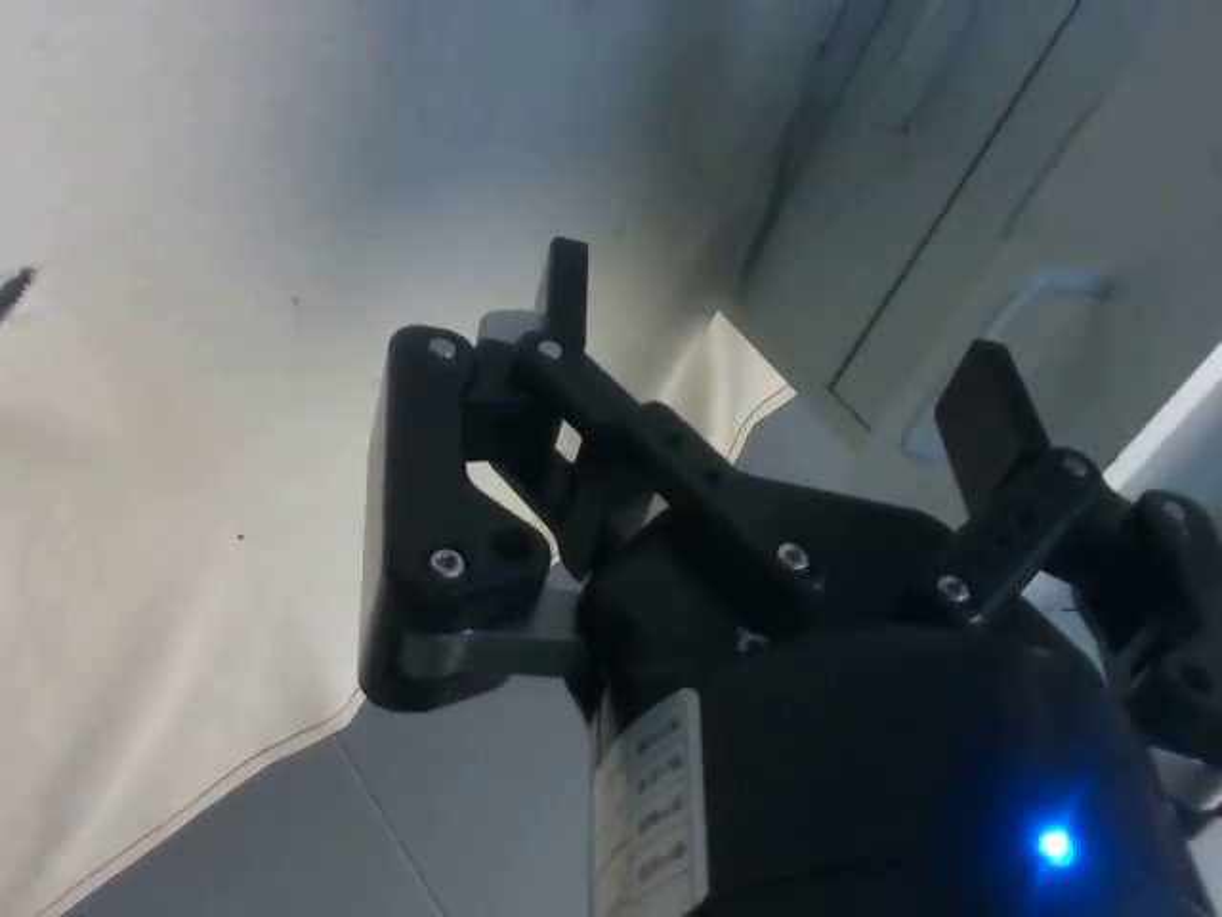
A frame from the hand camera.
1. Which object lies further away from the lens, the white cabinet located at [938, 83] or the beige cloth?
The white cabinet.
